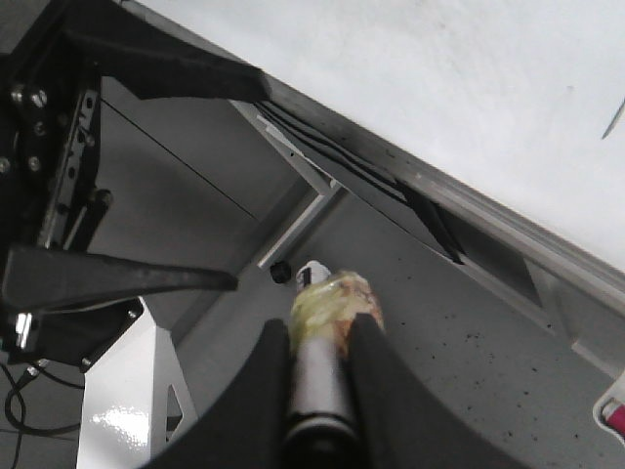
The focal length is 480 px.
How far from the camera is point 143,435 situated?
0.442 metres

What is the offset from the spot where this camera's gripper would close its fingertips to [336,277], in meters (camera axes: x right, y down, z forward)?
(0.005, -0.017, 0.013)

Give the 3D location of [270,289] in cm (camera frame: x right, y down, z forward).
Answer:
(-13.9, 19.6, 143.4)

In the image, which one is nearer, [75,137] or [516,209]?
[75,137]

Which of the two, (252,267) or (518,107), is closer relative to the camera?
(518,107)

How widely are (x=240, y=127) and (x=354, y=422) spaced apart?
1131mm

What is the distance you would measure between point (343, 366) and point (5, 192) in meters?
0.142

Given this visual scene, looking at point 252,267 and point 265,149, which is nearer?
point 265,149

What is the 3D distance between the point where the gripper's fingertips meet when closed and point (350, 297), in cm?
1.6

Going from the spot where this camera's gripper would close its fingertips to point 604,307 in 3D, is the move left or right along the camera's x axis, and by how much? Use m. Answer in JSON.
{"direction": "right", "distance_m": 0.130}

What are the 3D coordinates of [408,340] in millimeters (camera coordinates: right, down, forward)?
(223, 280, 1156)

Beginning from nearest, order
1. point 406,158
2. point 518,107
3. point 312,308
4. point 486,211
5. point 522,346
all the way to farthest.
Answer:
point 312,308 < point 518,107 < point 486,211 < point 406,158 < point 522,346

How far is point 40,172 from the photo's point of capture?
0.599ft

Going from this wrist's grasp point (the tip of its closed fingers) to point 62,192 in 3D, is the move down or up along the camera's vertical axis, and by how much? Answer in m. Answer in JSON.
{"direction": "up", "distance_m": 0.044}

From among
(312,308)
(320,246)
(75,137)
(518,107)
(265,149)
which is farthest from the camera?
(320,246)

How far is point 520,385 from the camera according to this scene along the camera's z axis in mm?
983

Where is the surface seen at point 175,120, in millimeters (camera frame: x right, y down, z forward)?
(-311, -228, 1058)

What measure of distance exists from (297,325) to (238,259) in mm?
1334

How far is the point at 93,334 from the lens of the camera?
49.8 cm

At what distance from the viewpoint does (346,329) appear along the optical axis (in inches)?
4.25

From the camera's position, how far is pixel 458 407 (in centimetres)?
103.1

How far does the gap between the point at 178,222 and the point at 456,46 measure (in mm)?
1069

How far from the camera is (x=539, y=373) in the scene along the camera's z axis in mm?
972

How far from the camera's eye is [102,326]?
0.500 m

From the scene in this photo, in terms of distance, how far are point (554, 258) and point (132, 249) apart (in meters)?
1.121

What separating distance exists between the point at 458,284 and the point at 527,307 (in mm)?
548

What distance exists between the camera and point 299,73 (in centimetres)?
37.4
